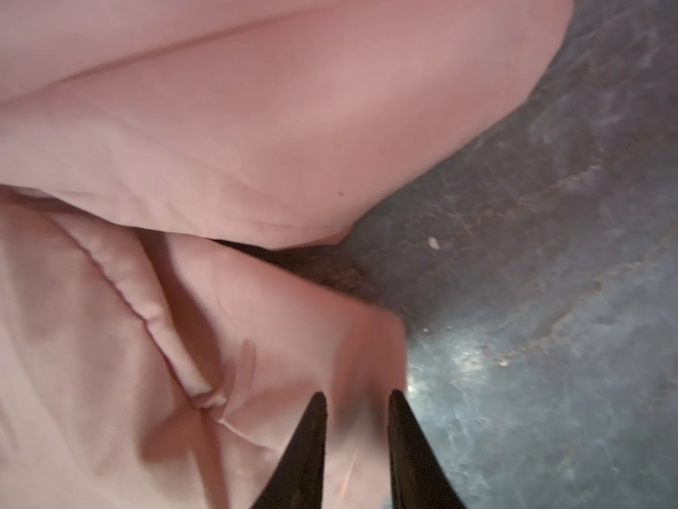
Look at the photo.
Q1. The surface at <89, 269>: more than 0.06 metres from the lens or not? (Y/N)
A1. Y

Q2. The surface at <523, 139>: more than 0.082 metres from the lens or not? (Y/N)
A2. Y

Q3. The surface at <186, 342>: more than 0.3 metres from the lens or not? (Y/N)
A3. N

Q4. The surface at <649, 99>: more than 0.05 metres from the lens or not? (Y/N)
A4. Y

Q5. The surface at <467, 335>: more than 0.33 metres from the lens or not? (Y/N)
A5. N

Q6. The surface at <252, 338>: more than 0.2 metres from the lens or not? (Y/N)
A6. N

